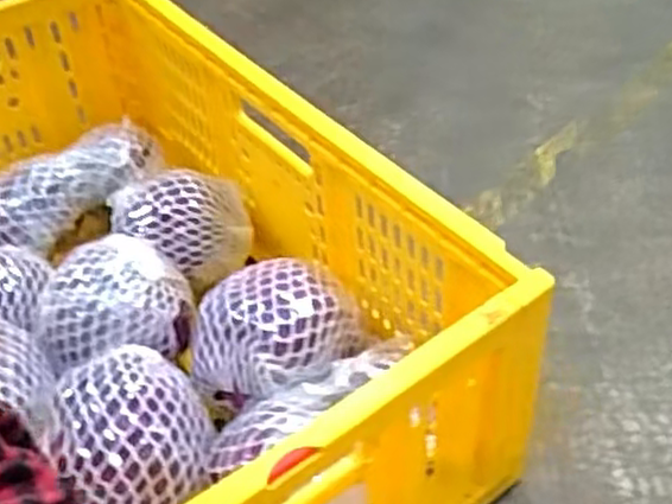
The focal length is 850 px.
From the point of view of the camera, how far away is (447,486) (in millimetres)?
606

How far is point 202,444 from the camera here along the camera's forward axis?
2.047 feet

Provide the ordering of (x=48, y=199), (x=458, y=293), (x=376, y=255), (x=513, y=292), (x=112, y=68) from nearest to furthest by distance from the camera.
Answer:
(x=513, y=292) → (x=458, y=293) → (x=376, y=255) → (x=48, y=199) → (x=112, y=68)

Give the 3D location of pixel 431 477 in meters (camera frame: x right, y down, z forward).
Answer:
(0.066, 0.157, 0.594)

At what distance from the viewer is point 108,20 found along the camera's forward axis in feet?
2.869

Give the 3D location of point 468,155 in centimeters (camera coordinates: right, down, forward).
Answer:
(15.4, -11.2, 98.5)

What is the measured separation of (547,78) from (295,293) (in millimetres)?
526

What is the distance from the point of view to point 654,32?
1.087 metres

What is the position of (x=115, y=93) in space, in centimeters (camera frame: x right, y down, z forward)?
(-24.3, -17.6, 94.0)

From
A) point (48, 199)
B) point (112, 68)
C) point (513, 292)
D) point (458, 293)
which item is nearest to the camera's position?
point (513, 292)

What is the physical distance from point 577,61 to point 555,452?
0.562 metres

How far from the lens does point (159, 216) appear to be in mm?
764

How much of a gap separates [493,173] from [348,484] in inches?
20.86

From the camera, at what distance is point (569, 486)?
661 mm

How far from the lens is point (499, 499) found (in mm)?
654

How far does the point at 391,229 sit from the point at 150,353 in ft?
0.664

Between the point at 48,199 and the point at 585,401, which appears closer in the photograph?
the point at 585,401

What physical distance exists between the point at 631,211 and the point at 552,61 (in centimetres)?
27.1

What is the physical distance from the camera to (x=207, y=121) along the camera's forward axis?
2.744 ft

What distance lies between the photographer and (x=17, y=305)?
0.718 metres

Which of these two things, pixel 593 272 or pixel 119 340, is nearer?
pixel 119 340

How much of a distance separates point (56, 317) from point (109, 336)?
45 millimetres
